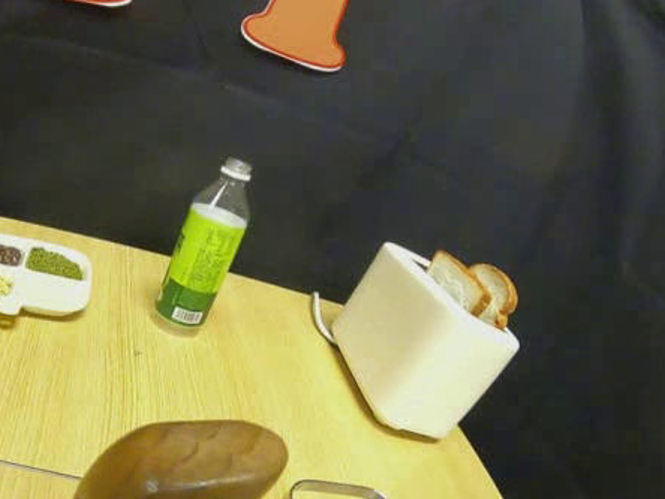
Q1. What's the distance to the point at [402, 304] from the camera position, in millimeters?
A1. 529 mm or so.

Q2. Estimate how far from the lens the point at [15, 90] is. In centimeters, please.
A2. Roughly 51 cm from the viewpoint.

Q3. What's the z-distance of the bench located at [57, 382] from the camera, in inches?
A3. Around 12 in.

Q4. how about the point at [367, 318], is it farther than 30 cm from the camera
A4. yep

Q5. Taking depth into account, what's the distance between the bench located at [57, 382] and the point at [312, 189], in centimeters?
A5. Around 51 cm.

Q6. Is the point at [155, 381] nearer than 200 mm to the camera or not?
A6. nope

